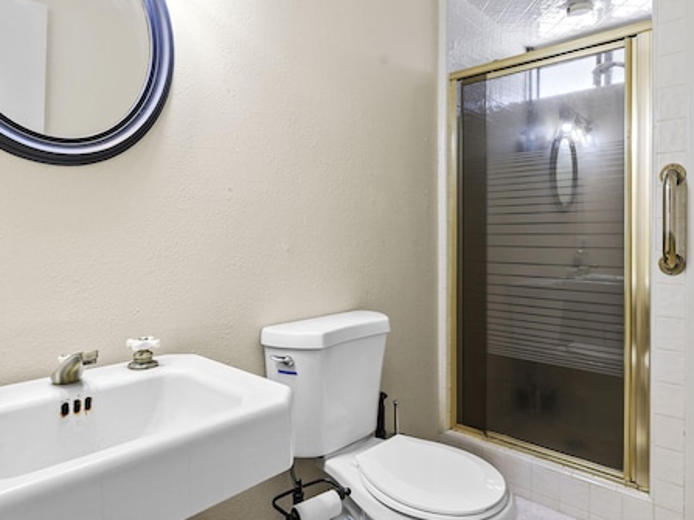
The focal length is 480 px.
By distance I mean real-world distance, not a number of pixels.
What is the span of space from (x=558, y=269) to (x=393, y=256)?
2.18ft

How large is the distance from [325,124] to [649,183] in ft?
3.78

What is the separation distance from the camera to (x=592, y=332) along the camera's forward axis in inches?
70.1

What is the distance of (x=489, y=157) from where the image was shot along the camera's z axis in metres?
2.04

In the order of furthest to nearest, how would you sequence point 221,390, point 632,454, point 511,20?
point 511,20 → point 632,454 → point 221,390

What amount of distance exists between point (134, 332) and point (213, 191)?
16.7 inches

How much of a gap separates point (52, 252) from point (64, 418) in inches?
14.2

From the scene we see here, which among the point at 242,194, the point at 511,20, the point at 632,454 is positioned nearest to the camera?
the point at 242,194

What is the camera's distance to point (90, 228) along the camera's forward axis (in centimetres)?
113

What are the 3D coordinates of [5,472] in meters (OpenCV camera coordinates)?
(-0.58, 0.36, 0.87)

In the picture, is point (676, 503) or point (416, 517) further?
point (676, 503)

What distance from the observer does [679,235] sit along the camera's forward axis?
4.93 ft

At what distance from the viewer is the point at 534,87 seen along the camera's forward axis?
6.21 feet

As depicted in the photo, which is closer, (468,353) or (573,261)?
(573,261)

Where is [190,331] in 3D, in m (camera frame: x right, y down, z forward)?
(-0.42, 0.19, 1.31)

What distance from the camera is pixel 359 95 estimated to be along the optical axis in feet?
5.79

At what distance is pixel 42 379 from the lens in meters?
1.03

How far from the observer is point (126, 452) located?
0.65m

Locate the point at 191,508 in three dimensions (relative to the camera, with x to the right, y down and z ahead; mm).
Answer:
(-221, 356, 710)

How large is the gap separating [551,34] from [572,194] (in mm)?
759

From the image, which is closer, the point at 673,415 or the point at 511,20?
the point at 673,415

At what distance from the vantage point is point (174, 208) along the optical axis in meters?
1.27

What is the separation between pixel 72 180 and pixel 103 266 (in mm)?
203
